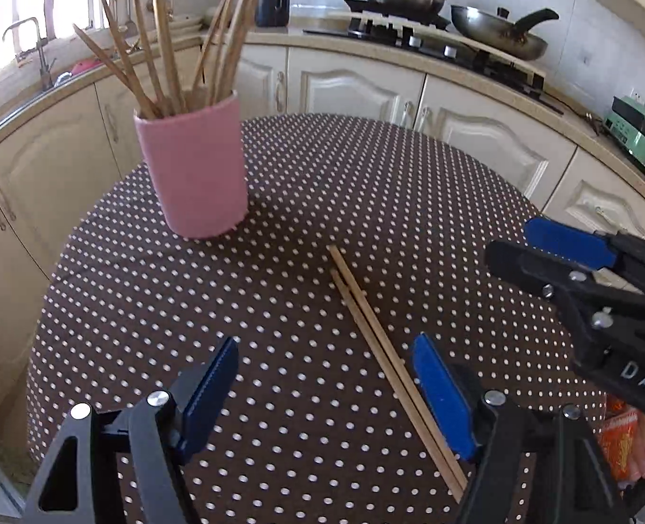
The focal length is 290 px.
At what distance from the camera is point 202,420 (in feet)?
0.240

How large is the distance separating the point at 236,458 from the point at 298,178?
257 millimetres

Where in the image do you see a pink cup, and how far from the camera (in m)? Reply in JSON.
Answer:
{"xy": [194, 169], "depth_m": 0.184}

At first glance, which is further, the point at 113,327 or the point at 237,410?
the point at 113,327

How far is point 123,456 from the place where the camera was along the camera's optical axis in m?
0.117

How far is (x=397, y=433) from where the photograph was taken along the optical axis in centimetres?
14.8

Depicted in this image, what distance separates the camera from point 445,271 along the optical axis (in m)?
0.229

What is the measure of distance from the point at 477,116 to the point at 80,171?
1111 mm

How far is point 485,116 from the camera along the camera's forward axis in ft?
1.778

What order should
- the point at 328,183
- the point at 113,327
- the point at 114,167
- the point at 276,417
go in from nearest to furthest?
the point at 276,417 → the point at 113,327 → the point at 328,183 → the point at 114,167

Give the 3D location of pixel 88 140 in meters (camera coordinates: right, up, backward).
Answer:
(-0.708, 0.366, -0.615)

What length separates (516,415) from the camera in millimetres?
59

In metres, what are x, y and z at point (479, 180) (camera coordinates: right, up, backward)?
(0.206, 0.108, -0.335)

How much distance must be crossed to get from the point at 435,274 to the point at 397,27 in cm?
83.7

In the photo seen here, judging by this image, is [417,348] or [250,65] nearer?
[417,348]

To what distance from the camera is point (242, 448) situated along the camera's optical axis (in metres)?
0.136

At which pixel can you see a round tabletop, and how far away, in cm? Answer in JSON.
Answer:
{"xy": [275, 212], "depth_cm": 26.0}

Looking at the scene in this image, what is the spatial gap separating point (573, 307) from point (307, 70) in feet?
2.775

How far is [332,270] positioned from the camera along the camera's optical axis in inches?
8.62
